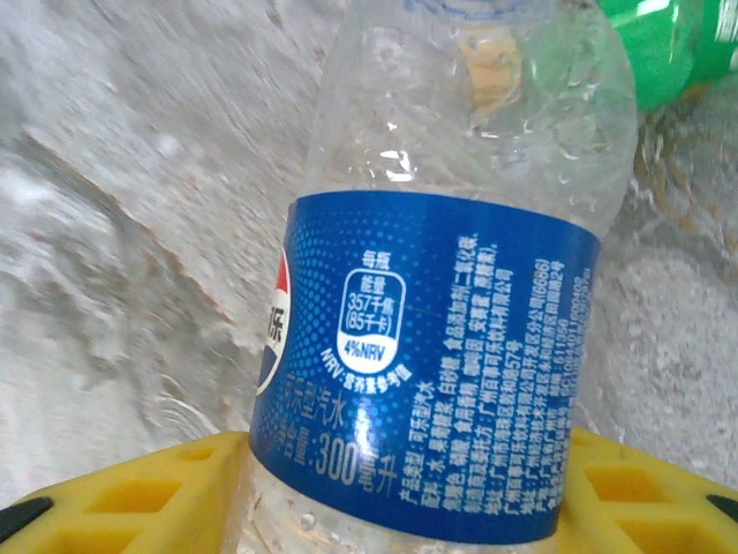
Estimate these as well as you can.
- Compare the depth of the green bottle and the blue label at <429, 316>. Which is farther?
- The green bottle is more distant.
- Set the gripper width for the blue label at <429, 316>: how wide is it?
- Just about 46 mm.
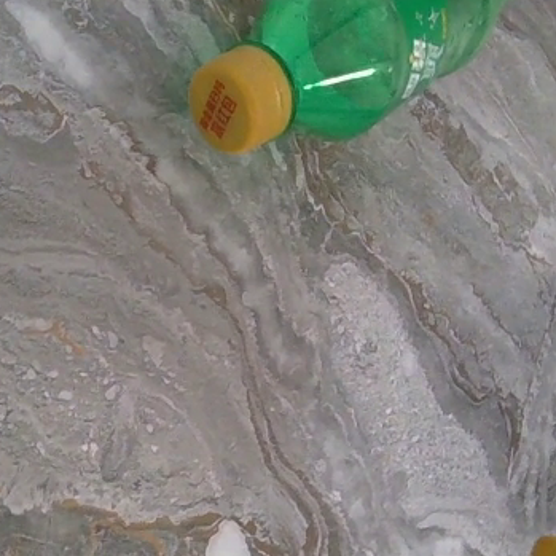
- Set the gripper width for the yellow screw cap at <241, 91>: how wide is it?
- Just about 31 mm.
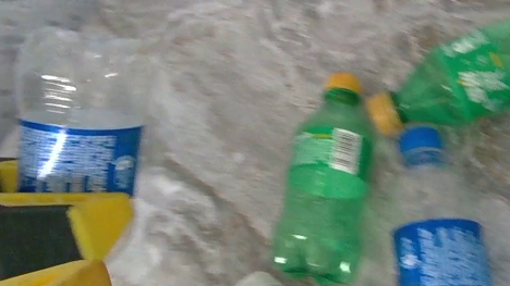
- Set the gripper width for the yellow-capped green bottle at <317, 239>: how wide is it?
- Just about 56 mm.
